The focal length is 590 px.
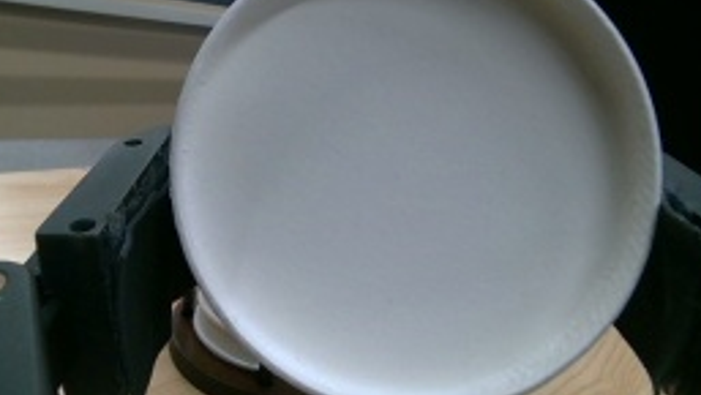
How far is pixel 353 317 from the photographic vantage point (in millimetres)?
84

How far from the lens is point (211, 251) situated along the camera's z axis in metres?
0.081

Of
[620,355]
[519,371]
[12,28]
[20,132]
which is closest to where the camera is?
[519,371]

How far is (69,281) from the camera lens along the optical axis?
7.1 cm

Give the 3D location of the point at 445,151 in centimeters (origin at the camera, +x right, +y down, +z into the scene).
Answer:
(1.4, -0.7, 8.7)

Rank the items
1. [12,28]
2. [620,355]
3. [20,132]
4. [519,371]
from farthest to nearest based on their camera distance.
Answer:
[20,132] > [12,28] > [620,355] > [519,371]

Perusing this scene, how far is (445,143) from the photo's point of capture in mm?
87

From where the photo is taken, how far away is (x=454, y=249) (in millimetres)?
86

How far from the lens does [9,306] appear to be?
64 mm

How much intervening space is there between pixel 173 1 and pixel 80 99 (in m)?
0.381

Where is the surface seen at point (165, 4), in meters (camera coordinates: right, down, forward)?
(-0.526, -0.549, 1.618)

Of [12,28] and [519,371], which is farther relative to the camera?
[12,28]

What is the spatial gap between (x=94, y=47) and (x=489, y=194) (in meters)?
1.661

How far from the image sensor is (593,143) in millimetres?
87

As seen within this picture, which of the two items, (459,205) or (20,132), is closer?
(459,205)

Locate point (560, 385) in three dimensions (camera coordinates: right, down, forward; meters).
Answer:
(0.121, 0.109, 0.358)

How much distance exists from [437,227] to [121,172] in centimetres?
4.6

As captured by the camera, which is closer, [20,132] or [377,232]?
[377,232]

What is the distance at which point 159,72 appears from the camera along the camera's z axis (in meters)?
1.692

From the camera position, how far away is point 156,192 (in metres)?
0.086

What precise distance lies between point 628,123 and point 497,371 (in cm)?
3.9

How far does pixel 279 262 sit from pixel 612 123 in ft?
0.168
